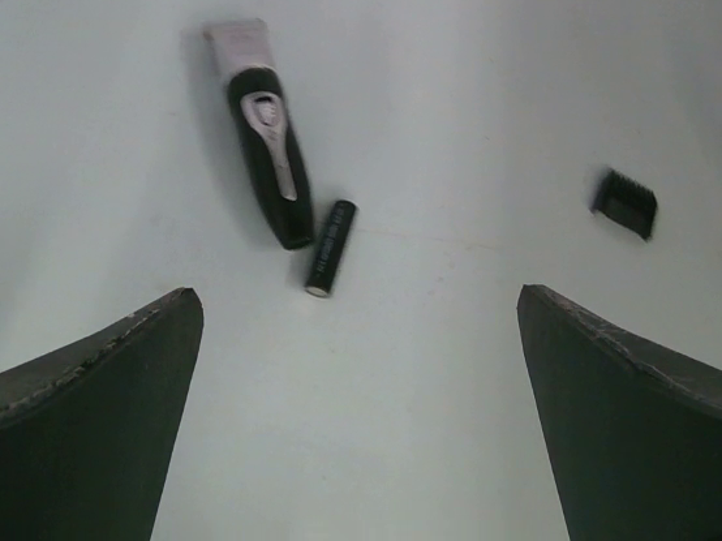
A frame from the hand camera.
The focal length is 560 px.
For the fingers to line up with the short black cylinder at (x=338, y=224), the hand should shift 1.5 centimetres to the left.
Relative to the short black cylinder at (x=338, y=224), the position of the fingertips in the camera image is lower.
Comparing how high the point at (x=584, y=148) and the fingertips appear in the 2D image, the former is higher.
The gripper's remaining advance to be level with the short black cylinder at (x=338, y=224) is 15.8 centimetres.
